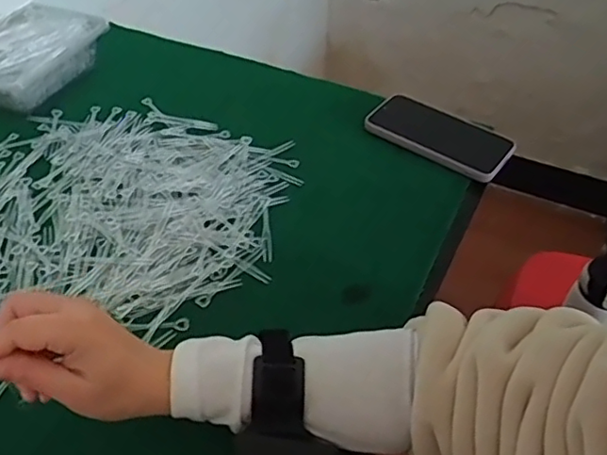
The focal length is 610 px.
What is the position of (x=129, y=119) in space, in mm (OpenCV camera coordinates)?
(-204, -127, 706)

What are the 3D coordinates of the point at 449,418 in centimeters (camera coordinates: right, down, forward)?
(9.1, 12.0, 37.9)

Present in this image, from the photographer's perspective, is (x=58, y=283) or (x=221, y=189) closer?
(x=58, y=283)

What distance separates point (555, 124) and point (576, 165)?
11.8 cm

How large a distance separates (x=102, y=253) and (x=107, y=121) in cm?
21.1

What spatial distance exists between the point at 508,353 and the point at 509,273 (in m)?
1.23

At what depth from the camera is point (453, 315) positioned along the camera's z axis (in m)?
0.44

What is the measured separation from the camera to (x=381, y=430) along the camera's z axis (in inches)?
16.30

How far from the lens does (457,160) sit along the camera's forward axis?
2.090 ft

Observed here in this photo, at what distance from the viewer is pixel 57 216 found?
0.59m

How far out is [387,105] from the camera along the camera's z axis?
2.278 feet

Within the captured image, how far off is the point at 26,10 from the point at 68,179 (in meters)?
0.28

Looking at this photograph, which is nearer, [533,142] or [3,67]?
[3,67]

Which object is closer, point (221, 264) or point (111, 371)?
point (111, 371)

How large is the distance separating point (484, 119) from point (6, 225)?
4.448 ft

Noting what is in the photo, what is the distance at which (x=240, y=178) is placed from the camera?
633 millimetres

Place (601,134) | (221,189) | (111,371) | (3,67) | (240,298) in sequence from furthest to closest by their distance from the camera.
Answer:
1. (601,134)
2. (3,67)
3. (221,189)
4. (240,298)
5. (111,371)

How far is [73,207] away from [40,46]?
0.23 metres

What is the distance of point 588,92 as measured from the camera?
1.42 meters

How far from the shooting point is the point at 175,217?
23.00 inches

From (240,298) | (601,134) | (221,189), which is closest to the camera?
(240,298)

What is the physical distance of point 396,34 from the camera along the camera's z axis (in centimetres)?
150.4

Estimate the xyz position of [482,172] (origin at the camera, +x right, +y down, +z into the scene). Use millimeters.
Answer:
(183, -56, 626)
